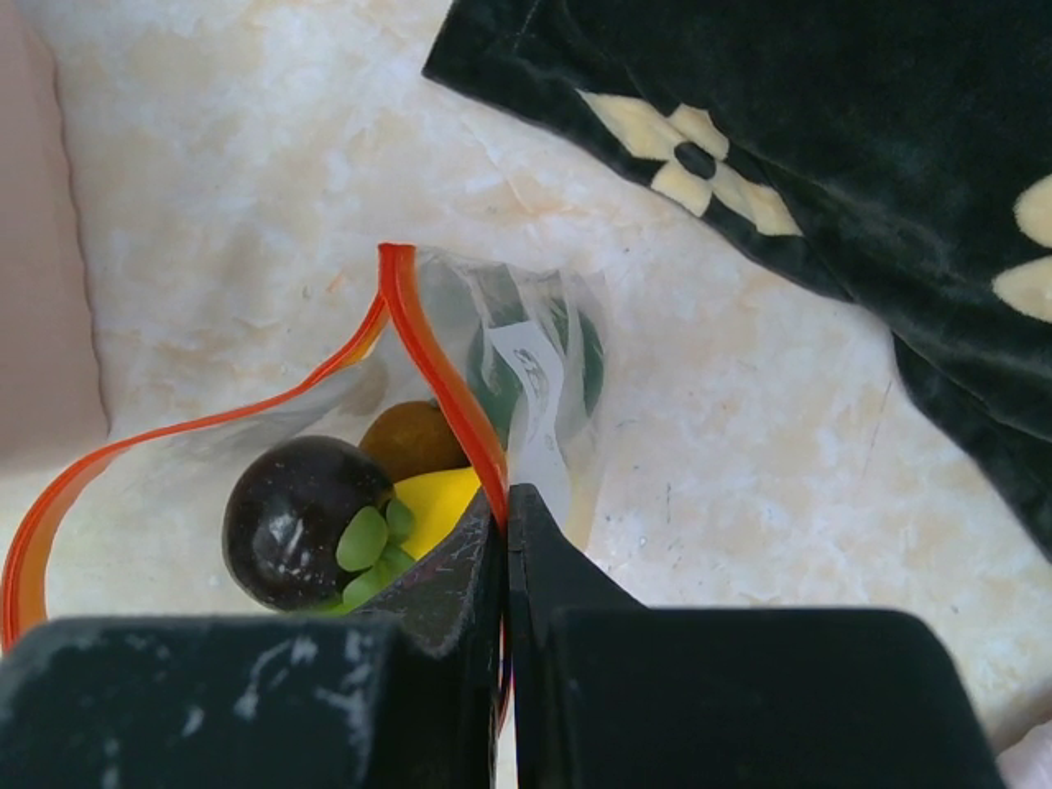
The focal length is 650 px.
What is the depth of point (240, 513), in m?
0.22
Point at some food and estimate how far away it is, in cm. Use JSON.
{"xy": [411, 439], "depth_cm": 29.0}
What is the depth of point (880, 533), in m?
0.41
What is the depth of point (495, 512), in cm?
12.0
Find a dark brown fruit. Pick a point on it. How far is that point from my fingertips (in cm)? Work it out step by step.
Where the fingertips would meet: pixel (509, 487), depth ≈ 14.9 cm
Dark brown fruit: pixel (298, 497), depth ≈ 22.2 cm
Ahead = object depth - fingertip depth = 22.2 - 14.9 = 7.3 cm
Right of the fingertips ≈ -7.5 cm
Down from the fingertips ≈ 1.3 cm
Total distance = sqrt(ahead^2 + right^2 + down^2) = sqrt(7.3^2 + (-7.5)^2 + 1.3^2) = 10.5 cm
